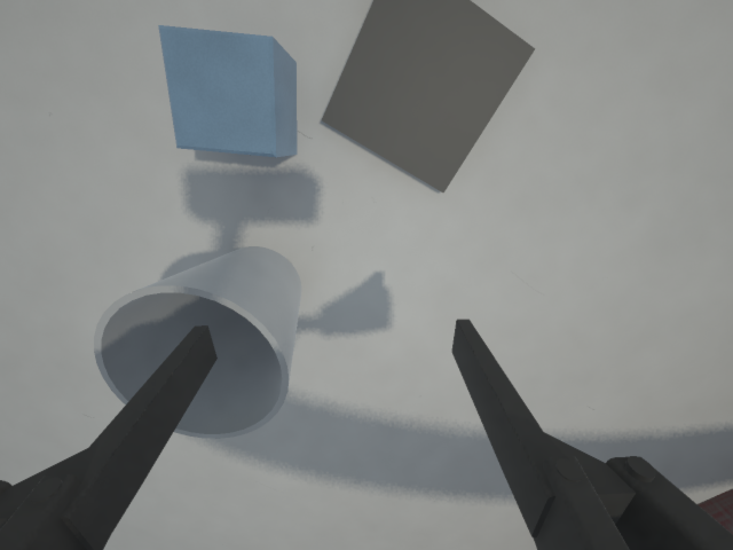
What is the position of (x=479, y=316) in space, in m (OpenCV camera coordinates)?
(0.081, 0.030, 0.219)

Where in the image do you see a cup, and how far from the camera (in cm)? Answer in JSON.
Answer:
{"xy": [237, 343], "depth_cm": 19.7}

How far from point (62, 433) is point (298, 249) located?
0.941 ft

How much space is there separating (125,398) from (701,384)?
0.39 m

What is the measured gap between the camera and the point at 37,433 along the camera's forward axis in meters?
0.27

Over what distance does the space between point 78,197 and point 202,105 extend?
0.13 metres

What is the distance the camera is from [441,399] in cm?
25.0

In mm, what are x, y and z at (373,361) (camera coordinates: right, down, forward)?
(6, 67, 236)

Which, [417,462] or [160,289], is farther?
[417,462]

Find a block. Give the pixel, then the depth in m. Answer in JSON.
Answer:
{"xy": [230, 92], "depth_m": 0.126}

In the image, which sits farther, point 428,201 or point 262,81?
point 428,201

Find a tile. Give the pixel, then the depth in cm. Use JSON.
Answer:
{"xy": [425, 83], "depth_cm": 15.7}

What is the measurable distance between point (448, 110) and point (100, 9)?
0.18 m

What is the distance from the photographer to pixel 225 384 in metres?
0.17

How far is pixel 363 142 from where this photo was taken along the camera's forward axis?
169 millimetres

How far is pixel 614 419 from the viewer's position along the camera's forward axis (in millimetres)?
257

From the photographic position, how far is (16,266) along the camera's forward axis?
208 millimetres

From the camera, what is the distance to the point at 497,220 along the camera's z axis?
0.19 meters

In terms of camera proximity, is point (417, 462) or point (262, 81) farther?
point (417, 462)

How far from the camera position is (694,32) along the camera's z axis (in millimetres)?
152
